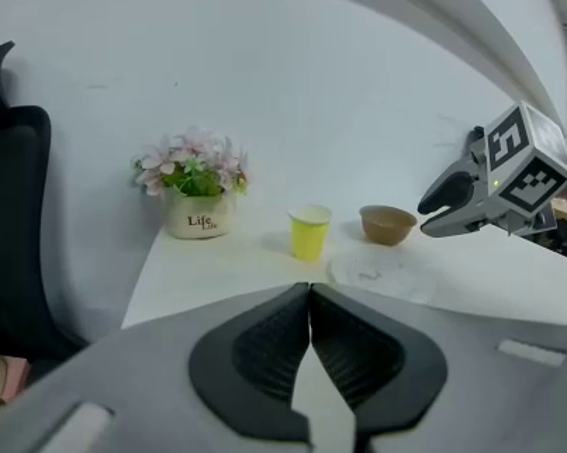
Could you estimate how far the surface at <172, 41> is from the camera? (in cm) ~31 cm.
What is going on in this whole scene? Two dark gripper fingers in the foreground point toward a white table against a plain white wall. On the table are a flower pot, a cup, a bowl and a plate. A second gripper with a patterned cube on it comes in from the right, and part of a black chair shows on the left.
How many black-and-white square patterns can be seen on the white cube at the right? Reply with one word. Two
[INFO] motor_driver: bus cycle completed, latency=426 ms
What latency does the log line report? The log line reports a latency of 426 ms.
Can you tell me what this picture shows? A gripper's view of a white table holding a pot of pink flowers, a yellow cup, a brown bowl and a pale plate, with another gripper reaching in from the right.
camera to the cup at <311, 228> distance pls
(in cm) ~31 cm.
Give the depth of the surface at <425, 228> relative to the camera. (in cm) ~25 cm.
